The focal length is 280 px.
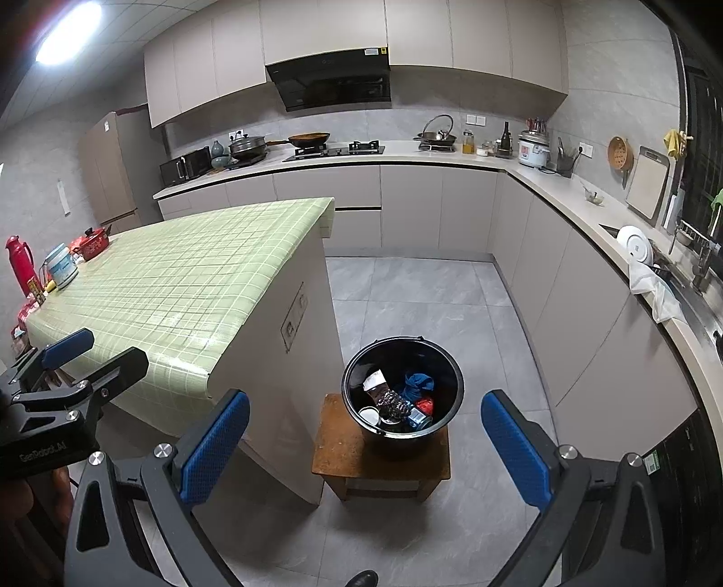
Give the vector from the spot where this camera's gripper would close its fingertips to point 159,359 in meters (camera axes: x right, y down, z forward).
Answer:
(-0.300, 0.033, 0.191)

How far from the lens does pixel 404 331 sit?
1537 mm

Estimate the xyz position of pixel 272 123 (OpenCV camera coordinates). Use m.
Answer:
(-0.799, -1.622, 1.914)

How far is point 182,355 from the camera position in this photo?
1.077 feet

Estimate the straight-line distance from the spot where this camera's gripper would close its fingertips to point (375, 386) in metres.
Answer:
0.49

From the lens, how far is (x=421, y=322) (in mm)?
1578

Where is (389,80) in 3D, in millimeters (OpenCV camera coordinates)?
(183, -1682, 1507)

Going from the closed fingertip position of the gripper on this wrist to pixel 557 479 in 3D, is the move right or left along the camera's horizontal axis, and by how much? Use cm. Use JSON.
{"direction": "right", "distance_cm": 5.7}

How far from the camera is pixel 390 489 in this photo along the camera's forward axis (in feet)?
2.85

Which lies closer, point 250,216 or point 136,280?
point 136,280

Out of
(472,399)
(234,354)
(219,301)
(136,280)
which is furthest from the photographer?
(472,399)

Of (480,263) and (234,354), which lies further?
(480,263)

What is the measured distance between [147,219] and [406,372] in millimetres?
2653

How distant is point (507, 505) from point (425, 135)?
89.81 inches

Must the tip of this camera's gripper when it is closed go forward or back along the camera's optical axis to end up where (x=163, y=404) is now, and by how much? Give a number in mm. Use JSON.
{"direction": "forward", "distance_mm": 187}

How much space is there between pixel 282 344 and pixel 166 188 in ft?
8.05

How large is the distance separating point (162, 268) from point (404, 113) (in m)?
2.08

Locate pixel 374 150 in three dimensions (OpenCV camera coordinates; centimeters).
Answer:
(6.8, -112.1, 171.2)

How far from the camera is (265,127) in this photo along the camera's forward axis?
76.29 inches

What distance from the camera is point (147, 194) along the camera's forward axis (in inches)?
72.02

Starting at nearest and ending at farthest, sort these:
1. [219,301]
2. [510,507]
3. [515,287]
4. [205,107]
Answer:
[219,301], [510,507], [515,287], [205,107]

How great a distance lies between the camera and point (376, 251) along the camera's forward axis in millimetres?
2090

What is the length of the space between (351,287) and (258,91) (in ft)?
6.26

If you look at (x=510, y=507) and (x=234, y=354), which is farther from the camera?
(x=510, y=507)

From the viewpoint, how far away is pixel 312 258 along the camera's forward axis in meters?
0.79

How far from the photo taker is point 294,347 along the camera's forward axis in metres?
0.68

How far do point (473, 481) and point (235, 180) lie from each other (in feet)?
7.69
